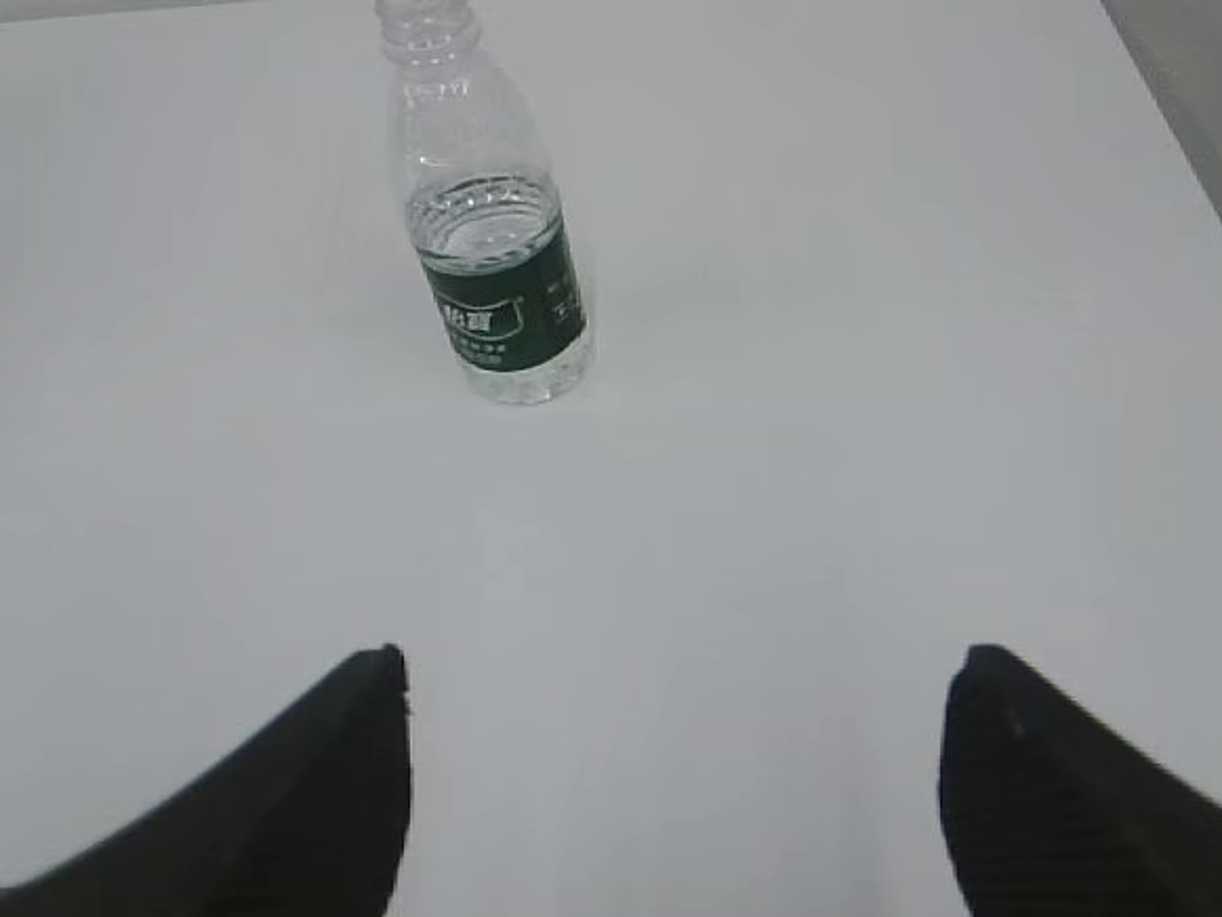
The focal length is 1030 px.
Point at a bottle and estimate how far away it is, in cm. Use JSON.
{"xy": [489, 234], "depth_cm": 35.9}
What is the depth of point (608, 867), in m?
0.329
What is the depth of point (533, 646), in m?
0.378
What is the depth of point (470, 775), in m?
0.349
